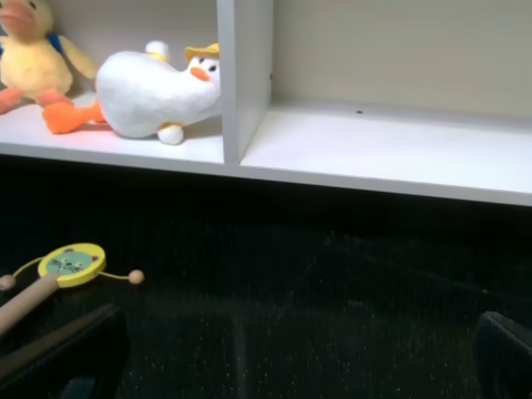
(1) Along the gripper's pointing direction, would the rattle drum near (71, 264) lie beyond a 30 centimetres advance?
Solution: no
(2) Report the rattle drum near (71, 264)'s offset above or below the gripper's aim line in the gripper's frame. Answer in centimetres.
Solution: down by 11.7 centimetres
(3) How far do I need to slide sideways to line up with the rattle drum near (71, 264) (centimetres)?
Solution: left by 19.8 centimetres
